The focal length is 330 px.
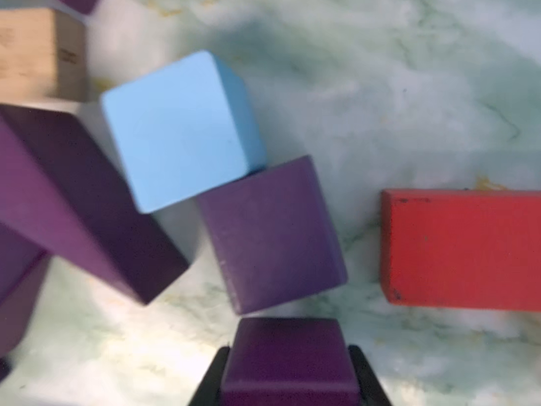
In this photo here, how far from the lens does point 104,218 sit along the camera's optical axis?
9.3 cm

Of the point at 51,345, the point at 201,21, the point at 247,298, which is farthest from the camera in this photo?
the point at 51,345

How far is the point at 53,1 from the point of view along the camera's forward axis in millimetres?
109

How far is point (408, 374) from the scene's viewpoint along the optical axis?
11.3 centimetres

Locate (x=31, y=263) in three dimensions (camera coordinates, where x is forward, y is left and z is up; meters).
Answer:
(0.112, 0.078, -0.018)

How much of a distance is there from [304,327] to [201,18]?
0.096 meters

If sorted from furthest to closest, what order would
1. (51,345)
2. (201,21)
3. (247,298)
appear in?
(51,345)
(201,21)
(247,298)

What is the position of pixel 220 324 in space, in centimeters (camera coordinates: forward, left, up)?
(11.8, 1.7, -3.9)

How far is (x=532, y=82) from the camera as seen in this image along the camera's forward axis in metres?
0.097

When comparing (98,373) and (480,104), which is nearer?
(480,104)

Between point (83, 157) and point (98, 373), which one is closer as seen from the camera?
point (83, 157)

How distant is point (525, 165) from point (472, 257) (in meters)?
0.035

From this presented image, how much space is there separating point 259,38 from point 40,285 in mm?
110

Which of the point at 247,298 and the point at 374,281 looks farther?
the point at 374,281

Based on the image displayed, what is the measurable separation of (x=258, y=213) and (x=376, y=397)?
46 millimetres

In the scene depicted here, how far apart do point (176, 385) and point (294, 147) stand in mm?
88

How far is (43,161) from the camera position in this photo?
0.087 metres

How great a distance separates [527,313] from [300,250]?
8.1 cm

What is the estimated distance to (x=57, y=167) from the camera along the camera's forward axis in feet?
0.297

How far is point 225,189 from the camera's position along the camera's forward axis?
81 mm

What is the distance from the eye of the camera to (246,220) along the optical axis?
0.267 feet

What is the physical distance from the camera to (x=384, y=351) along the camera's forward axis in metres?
0.113

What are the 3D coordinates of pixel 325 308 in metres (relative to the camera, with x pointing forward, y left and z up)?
(0.113, -0.019, -0.033)
